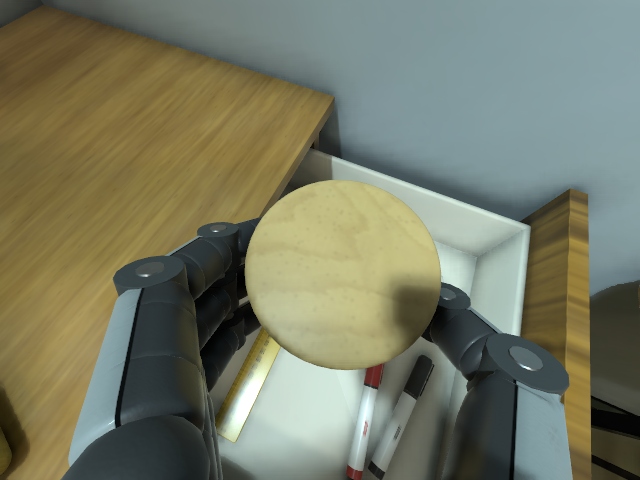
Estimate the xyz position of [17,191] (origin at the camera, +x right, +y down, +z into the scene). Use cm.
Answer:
(-27.3, -4.4, 22.9)

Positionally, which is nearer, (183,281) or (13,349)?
(183,281)

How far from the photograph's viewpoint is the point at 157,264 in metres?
0.074

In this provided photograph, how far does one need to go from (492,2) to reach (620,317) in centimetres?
53.4

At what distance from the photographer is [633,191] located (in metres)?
0.247

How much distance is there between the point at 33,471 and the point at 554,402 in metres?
0.261

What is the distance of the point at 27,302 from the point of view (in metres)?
0.188

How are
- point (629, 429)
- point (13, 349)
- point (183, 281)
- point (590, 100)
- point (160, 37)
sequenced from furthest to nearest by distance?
point (629, 429) → point (160, 37) → point (590, 100) → point (13, 349) → point (183, 281)

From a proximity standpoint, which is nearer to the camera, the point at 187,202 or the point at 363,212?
the point at 363,212

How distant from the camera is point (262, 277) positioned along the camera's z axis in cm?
9.1

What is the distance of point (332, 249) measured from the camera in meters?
0.096

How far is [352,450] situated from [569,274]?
0.907 feet

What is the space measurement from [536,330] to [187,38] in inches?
19.58

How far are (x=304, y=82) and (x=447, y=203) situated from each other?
8.90 inches

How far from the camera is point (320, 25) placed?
0.238 metres

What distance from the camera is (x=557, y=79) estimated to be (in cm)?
20.1

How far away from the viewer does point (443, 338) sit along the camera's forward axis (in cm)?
9.6

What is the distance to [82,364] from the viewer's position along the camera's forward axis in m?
0.172

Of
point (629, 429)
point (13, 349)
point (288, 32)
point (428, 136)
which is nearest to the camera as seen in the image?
point (13, 349)

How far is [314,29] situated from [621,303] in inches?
22.64

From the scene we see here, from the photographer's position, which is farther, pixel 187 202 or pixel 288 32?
pixel 288 32

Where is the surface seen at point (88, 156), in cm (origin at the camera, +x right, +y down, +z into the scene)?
(-22.6, -8.1, 24.7)

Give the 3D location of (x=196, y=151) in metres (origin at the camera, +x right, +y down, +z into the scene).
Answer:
(-0.123, -0.088, 0.253)
